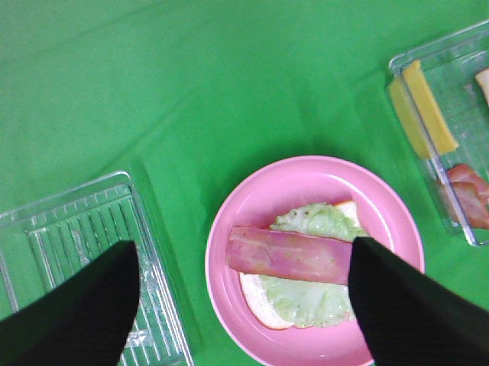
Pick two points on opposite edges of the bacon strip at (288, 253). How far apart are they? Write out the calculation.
Real size ≈ 4.3 cm
Opposite edges: (285, 277), (291, 233)
Size in pixels = √((291 − 285)² + (277 − 233)²) = 44 px
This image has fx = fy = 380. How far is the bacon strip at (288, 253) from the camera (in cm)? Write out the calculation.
Depth = focal length × real size ÷ size in pixels = 380 × 4.3 ÷ 44 = 37.1 cm
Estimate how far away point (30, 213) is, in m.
0.393
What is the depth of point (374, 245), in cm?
11.0
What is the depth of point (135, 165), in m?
0.400
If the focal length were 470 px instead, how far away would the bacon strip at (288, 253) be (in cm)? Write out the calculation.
Depth = focal length × real size ÷ size in pixels = 470 × 4.3 ÷ 44 = 45.9 cm
